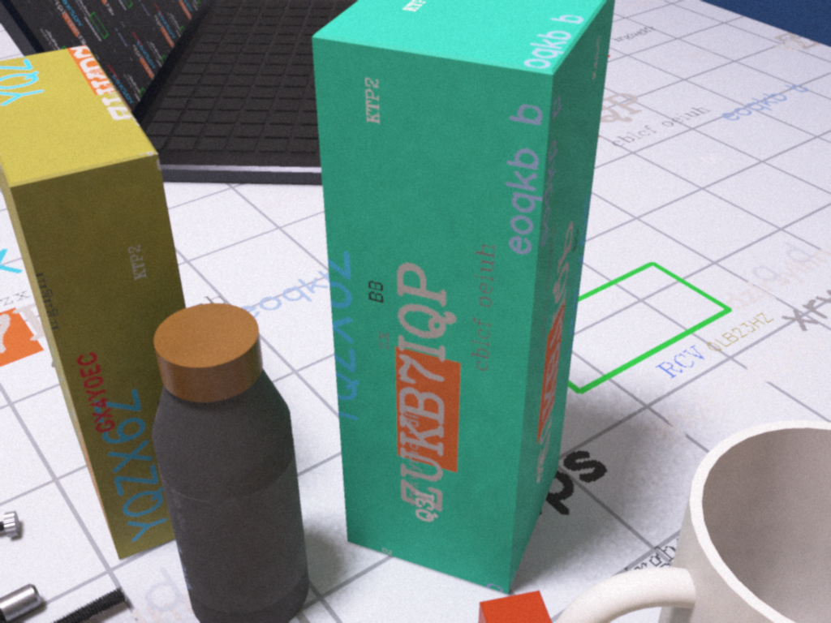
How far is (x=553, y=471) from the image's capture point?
38.7 centimetres

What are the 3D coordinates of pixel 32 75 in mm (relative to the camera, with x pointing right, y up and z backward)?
(-127, 78, -322)

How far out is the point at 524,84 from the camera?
23.2 cm

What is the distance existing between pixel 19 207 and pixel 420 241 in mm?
112

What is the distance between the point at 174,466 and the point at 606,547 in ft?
0.554

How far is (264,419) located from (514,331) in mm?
79

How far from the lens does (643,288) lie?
1.634 ft

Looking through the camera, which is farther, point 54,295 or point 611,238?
point 611,238

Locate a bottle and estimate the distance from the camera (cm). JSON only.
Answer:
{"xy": [229, 469], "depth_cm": 28.5}

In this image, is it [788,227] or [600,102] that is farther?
[788,227]

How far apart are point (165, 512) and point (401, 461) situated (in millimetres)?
96

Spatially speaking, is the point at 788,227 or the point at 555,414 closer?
the point at 555,414

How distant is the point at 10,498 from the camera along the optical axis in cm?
38.6

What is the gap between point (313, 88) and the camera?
666 mm

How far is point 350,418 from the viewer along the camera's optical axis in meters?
0.326

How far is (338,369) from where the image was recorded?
31.4 centimetres

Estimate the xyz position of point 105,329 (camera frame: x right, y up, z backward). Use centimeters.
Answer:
(-9.7, -0.6, -30.3)

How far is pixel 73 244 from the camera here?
282 millimetres
